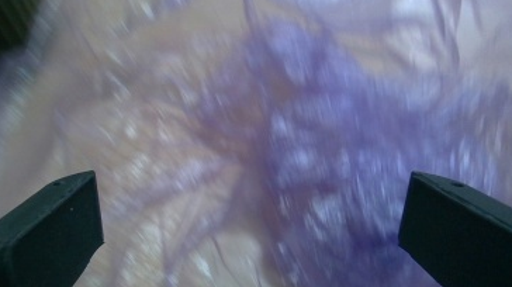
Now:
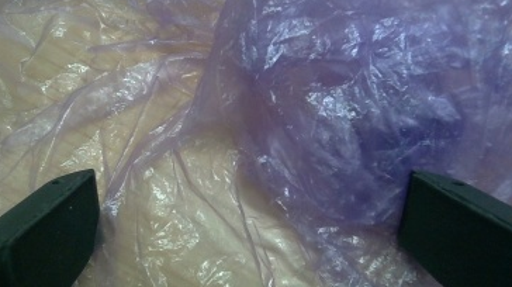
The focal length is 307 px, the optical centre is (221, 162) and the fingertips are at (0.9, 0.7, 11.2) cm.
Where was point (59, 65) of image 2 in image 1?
[129, 157]
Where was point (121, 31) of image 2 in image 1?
[176, 130]
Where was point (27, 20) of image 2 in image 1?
[105, 119]
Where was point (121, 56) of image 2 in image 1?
[176, 152]
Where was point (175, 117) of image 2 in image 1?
[215, 208]
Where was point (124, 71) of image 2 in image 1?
[178, 164]
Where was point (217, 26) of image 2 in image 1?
[249, 134]
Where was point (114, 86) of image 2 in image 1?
[170, 177]
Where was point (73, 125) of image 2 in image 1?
[140, 209]
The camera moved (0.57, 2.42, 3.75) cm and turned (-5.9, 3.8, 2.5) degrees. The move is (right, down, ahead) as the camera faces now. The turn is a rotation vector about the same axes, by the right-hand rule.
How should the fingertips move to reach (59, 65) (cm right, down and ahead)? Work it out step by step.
In image 1: (129, 157)
Lens distortion: small
Corrected for the turn = (129, 157) rotated by (5.9, -3.8, -2.5) degrees = (105, 129)
Disparity in y = 129 - 65 = 64 px
Pixels from centre = 129 - 162 = -33 px
Depth = (focal length · move down - pixels from centre · move ahead) / disparity = (307 · 2.42 - (-33) · 3.75) / 64 = (742.94 - (-123.75)) / 64 = 866.69 / 64 = 13.5 cm
Right of the camera = (x - centre x) · depth / focal length = (59 - 221) · 13.5 / 307 = -7.1 cm
Down from the camera = (y - centre y) · depth / focal length = (65 - 162) · 13.5 / 307 = -4.3 cm
Offset = (right, down, depth) - fingertips = (-7.1, -4.3, 13.5) - (0.9, 0.7, 11.2) = (-8.0, -5.0, 2.3) cm
Between the fingers? no
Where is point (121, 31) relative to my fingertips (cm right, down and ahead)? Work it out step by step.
In image 1: (176, 130)
Lens distortion: small
Corrected for the turn = (176, 130) rotated by (5.9, -3.8, -2.5) degrees = (152, 99)
Disparity in y = 99 - 31 = 68 px
Pixels from centre = 99 - 162 = -63 px
Depth = (focal length · move down - pixels from centre · move ahead) / disparity = (307 · 2.42 - (-63) · 3.75) / 68 = (742.94 - (-236.25)) / 68 = 979.19 / 68 = 14.4 cm
Right of the camera = (x - centre x) · depth / focal length = (121 - 221) · 14.4 / 307 = -4.7 cm
Down from the camera = (y - centre y) · depth / focal length = (31 - 162) · 14.4 / 307 = -6.1 cm
Offset = (right, down, depth) - fingertips = (-4.7, -6.1, 14.4) - (0.9, 0.7, 11.2) = (-5.6, -6.8, 3.2) cm
Between the fingers? no
